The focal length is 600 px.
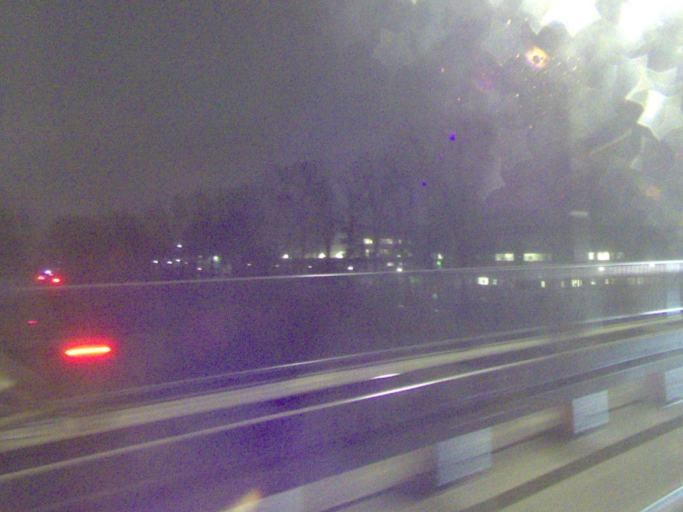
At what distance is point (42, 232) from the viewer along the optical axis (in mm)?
3582

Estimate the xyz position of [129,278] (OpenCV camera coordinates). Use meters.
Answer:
(-1.74, 0.17, 5.13)

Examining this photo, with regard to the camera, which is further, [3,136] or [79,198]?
[79,198]

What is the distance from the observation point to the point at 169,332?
76.8m

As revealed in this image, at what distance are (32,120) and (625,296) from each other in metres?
8.64

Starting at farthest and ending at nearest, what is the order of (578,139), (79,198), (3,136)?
(578,139) → (79,198) → (3,136)

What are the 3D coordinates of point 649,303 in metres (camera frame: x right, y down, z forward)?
(5.26, 0.78, 9.78)

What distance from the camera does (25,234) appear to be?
3.57 metres

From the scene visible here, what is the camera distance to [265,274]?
579 centimetres

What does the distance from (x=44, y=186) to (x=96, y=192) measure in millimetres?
279

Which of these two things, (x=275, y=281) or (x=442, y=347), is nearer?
(x=275, y=281)

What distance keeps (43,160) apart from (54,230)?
398 millimetres

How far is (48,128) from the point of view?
3635 millimetres

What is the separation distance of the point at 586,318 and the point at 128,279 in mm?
6600

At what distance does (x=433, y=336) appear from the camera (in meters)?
68.7

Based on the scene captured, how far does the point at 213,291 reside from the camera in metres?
5.51

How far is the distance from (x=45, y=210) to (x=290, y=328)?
71511mm

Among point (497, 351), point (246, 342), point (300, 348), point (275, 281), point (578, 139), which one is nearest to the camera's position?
point (275, 281)

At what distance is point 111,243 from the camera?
3767mm

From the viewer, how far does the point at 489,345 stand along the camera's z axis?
201 ft

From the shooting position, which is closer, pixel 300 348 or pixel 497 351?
pixel 497 351

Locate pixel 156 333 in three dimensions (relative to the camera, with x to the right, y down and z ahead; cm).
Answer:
(-2266, 918, 7655)

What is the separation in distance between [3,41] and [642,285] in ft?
30.9
